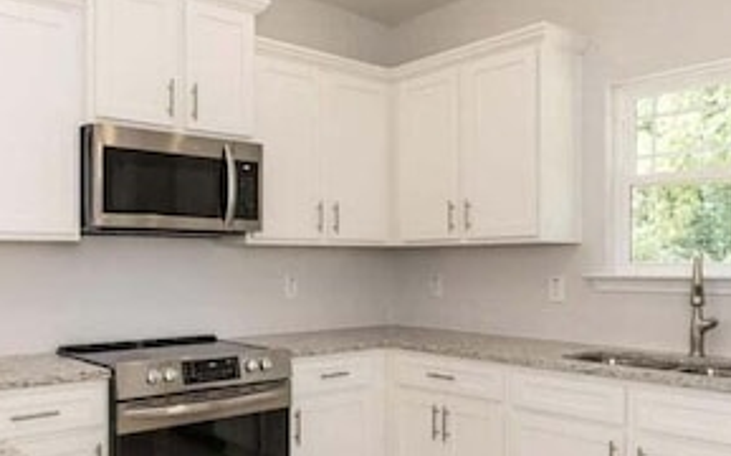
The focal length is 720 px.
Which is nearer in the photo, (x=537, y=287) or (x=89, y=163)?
(x=89, y=163)

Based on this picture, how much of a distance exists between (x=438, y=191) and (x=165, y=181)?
57.7 inches

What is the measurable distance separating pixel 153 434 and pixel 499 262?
6.64ft

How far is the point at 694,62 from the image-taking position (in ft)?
10.5

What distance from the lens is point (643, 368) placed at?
2.90 meters

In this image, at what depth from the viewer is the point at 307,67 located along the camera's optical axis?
12.4 ft

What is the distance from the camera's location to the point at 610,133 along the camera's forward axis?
3.51 m

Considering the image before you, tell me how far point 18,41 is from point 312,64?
1456 millimetres

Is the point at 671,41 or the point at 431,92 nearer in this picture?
the point at 671,41

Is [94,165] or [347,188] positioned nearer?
[94,165]

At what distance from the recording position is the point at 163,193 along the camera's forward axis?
3049 millimetres

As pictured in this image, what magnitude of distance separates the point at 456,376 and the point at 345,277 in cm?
116

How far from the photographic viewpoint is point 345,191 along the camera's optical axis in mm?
3910

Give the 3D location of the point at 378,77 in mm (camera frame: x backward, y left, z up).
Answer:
(-4082, -69, 844)

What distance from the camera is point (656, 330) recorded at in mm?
3251

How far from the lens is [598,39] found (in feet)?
11.6

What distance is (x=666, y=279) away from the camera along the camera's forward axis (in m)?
3.22

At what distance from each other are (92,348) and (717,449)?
8.29 ft

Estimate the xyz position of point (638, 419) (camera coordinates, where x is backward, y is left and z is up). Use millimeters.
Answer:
(-2669, -1005, -704)

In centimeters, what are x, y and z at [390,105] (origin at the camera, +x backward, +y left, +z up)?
(-413, -14, 70)

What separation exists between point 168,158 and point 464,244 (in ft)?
5.12
